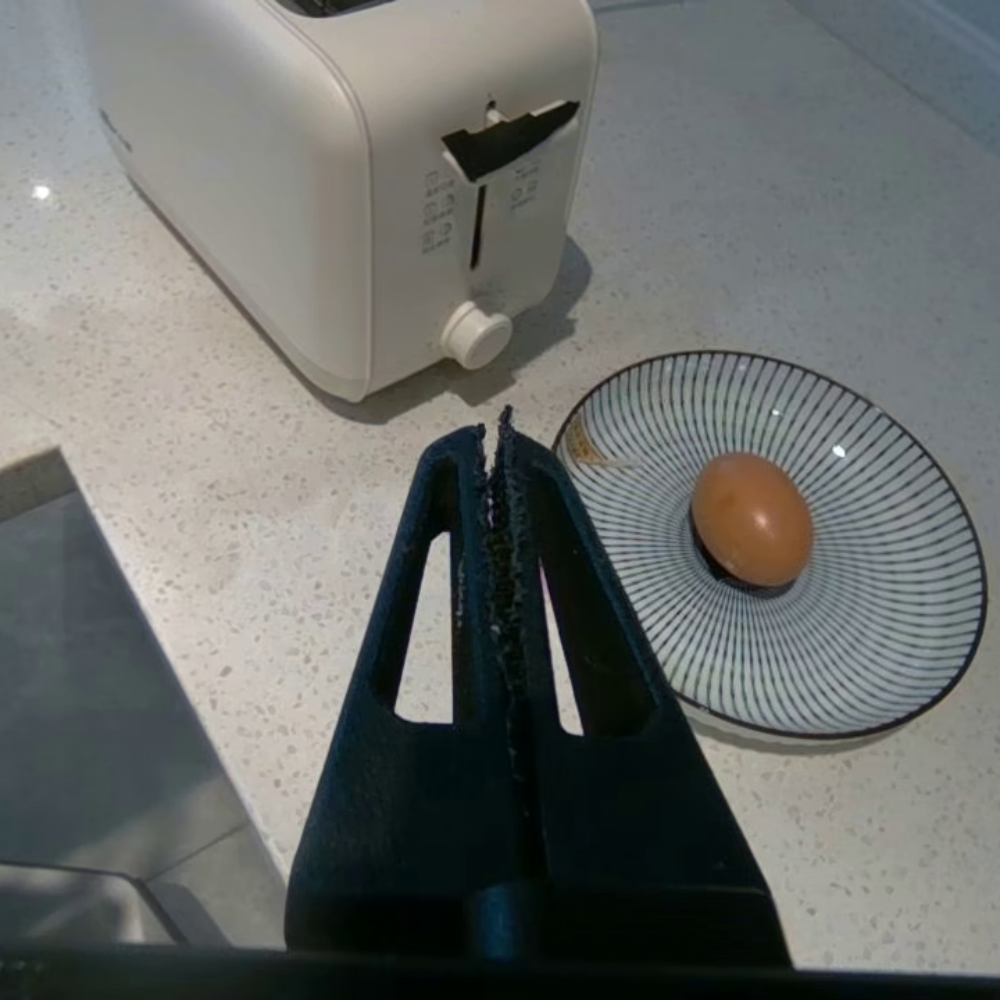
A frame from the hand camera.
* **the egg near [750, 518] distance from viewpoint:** 35.9 cm
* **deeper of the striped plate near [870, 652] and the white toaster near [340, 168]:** the striped plate
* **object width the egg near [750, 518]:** 5.3 cm
